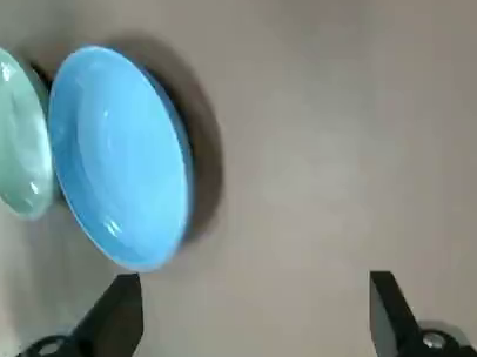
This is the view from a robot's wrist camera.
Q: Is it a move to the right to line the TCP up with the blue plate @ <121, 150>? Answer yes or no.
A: No.
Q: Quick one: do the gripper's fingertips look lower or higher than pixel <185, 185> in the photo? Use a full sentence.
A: In the photo, the gripper's fingertips appear lower than pixel <185, 185>.
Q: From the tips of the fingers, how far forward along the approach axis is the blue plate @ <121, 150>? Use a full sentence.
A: The forward distance from the fingertips along the approach axis to the blue plate @ <121, 150> is 25.2 cm.
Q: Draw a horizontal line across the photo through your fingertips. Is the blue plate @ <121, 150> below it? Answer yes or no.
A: No.
